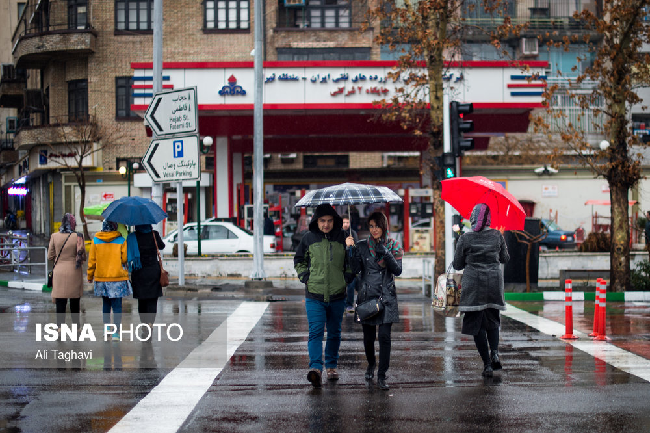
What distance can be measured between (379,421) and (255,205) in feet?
40.5

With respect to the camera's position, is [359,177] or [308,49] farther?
[308,49]

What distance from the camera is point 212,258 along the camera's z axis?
20250 millimetres

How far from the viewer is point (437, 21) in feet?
55.5

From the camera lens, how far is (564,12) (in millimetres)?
45281

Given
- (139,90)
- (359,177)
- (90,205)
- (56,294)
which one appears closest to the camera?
(56,294)

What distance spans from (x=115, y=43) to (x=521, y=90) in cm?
2421

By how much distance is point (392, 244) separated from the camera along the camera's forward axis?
24.1 ft

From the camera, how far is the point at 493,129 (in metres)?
24.6

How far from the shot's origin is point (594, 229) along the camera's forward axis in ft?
108

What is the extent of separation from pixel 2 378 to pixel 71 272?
2.86 meters

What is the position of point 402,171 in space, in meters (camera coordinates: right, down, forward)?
(3.26, -1.91, 32.31)

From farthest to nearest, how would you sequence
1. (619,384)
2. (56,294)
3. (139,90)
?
(139,90), (56,294), (619,384)

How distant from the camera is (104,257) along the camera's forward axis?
9414 millimetres

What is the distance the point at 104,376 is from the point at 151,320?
78.7 inches

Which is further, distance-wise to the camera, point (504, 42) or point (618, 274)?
point (504, 42)

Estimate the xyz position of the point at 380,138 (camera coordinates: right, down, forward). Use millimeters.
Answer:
(1957, -2758, 26844)

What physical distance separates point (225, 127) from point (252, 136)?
130cm

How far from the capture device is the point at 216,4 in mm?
39875

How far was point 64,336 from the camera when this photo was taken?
396 inches

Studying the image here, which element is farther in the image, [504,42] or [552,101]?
[504,42]

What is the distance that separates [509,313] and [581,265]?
7571 mm

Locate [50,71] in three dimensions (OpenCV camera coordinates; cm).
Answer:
(-1470, -774, 4081)
